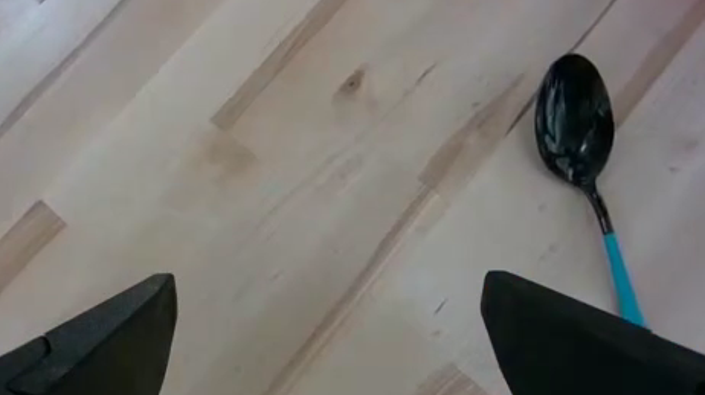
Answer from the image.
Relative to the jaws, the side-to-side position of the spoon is 5.4 in right.
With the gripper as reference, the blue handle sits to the right.
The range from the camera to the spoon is 9.9 in.
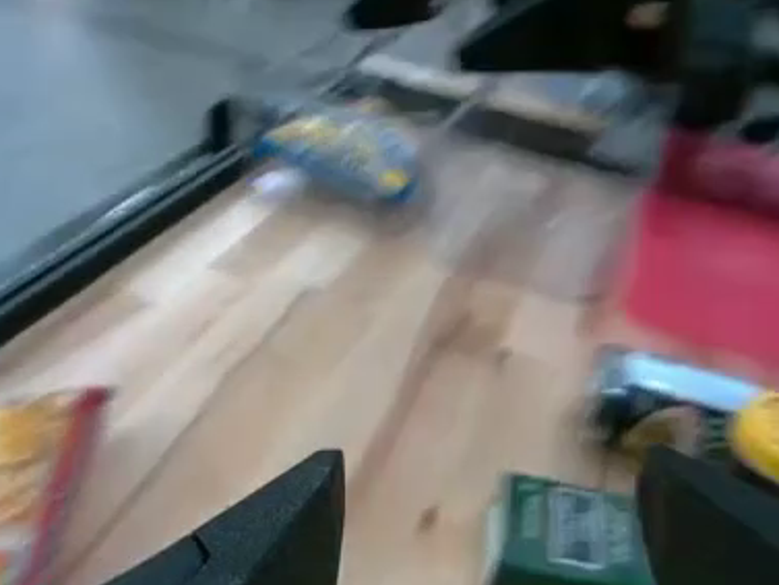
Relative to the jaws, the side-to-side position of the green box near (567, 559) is 2.0 in right.
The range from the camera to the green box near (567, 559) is 11.9 in.
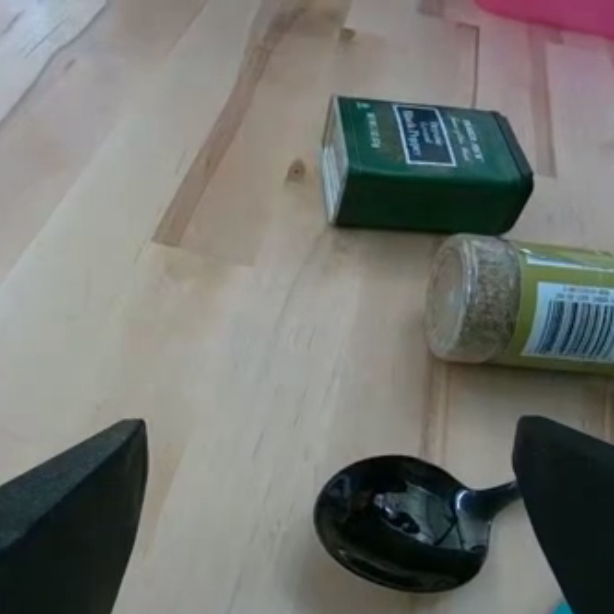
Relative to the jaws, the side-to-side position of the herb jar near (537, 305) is 2.9 in right.
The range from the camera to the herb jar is 7.5 in.
